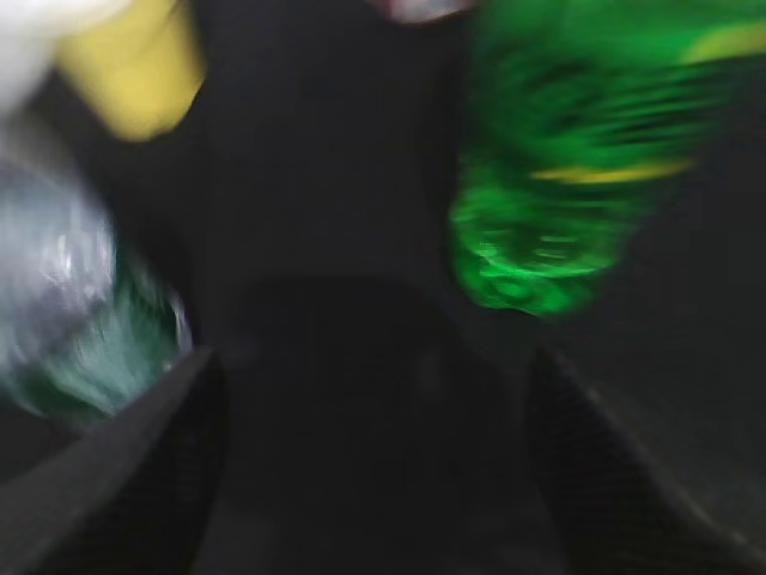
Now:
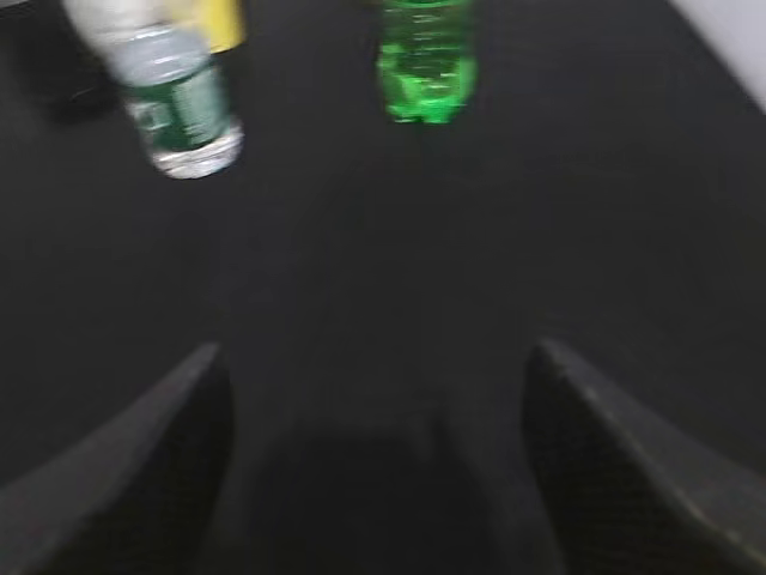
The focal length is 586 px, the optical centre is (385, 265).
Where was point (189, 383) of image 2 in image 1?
on the gripper
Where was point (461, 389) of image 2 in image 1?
out of view
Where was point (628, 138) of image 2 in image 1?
out of view
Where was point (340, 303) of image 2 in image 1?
out of view
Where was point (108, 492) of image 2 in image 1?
on the gripper
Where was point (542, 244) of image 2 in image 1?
out of view
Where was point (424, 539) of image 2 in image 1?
out of view
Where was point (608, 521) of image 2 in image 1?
on the gripper
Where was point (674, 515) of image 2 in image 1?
on the gripper
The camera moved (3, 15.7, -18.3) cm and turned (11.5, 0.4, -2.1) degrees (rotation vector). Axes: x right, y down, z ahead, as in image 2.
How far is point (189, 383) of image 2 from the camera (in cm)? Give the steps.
In image 1: it moves with the camera, so can't triangulate
Depth ≈ 9.9 cm
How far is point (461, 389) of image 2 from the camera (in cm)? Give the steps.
In image 1: out of view, so can't triangulate
Depth ≈ 26.6 cm
